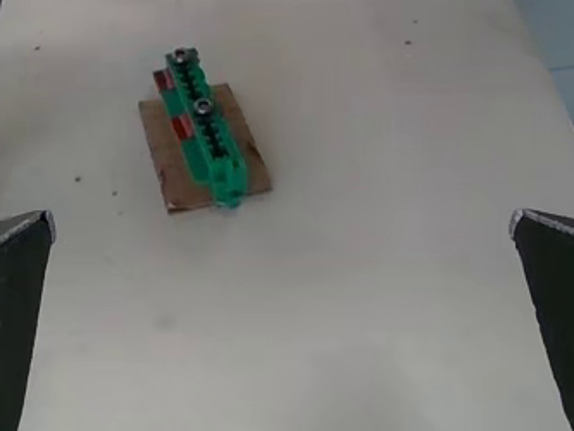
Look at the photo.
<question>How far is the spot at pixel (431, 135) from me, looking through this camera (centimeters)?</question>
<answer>19.0</answer>
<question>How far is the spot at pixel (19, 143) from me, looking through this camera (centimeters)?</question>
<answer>18.4</answer>
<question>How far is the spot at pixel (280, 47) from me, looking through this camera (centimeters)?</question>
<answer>21.0</answer>
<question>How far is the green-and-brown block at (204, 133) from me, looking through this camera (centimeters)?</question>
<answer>17.0</answer>
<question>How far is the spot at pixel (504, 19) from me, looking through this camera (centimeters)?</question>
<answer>22.1</answer>
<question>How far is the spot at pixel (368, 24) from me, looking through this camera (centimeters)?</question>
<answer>21.8</answer>
